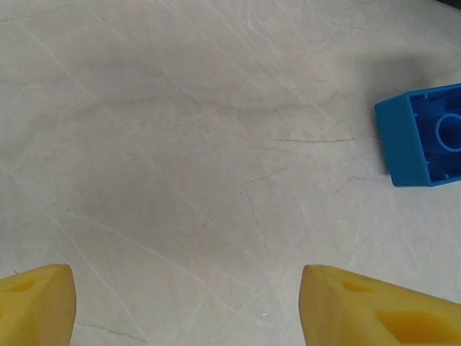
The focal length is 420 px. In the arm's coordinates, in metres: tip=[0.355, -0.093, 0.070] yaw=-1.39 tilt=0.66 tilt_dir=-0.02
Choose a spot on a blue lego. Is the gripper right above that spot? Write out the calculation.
Blue lego: pixel (439, 132)
Going straight down, the gripper lands at: (163, 262)
Error right in the picture ≈ 0.096 m
Error up in the picture ≈ 0.043 m
Picture right, in the arm's axes = (cos(yaw), sin(yaw)) = (cos(-1.39), sin(-1.39)) = (0.180, -0.984)
Picture up, in the arm's axes = (-sin(yaw), cos(yaw)) = (0.984, 0.180)
Move = error right · picture right + error up · picture up = 0.096 · (0.180, -0.984) + 0.043 · (0.984, 0.180) = (0.060, -0.087) m
Target = tip + move = (0.355, -0.093) + (0.060, -0.087) = (0.415, -0.180) m
Length of the move = √(0.060² + (-0.087)²) = 0.106 m
Lined up (within 0.02 m)? 0.106 ≥ 0.02, so no
